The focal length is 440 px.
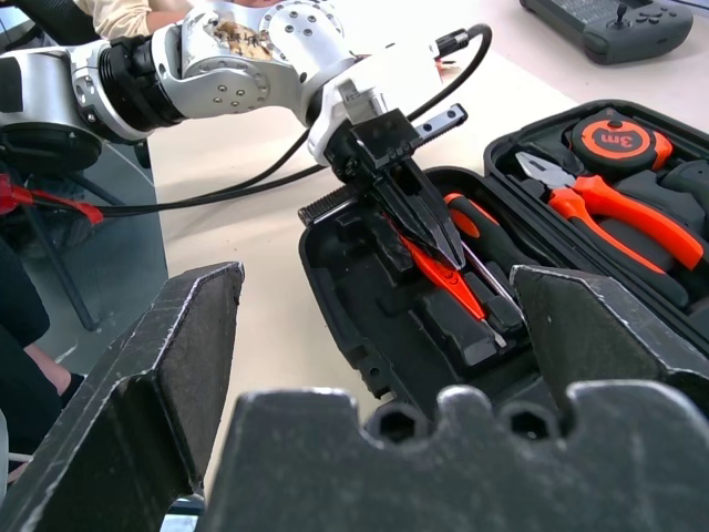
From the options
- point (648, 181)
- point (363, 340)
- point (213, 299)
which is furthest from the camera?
point (648, 181)

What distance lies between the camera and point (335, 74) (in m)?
0.261

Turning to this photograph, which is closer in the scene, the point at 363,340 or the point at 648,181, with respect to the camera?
the point at 363,340

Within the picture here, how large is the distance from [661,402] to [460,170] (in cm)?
27.6

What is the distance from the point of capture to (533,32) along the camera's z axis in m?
0.497

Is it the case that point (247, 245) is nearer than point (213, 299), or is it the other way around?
point (213, 299)

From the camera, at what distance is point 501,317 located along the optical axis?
0.236 m

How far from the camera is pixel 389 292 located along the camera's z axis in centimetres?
27.3

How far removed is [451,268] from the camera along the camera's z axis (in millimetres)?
260

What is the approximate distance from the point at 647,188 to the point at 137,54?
0.335 metres

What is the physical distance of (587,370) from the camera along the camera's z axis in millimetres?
73

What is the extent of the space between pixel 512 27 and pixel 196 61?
1.352ft

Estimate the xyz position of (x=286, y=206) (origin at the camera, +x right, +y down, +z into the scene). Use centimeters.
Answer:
(-5.3, -5.0, 35.4)

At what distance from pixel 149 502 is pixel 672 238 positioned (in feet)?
0.952

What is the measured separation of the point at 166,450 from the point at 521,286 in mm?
78

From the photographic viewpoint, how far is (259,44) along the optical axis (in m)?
0.265

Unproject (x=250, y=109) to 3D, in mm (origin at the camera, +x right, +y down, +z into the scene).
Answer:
(-69, -108, 296)

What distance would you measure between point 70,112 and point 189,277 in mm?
273

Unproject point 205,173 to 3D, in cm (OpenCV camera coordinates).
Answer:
(-13.4, -8.6, 39.7)

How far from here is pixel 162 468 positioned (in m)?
0.064

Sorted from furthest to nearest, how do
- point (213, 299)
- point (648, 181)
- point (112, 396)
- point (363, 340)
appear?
1. point (648, 181)
2. point (363, 340)
3. point (213, 299)
4. point (112, 396)

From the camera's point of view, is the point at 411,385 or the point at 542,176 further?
the point at 542,176

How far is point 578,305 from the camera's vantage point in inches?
2.97
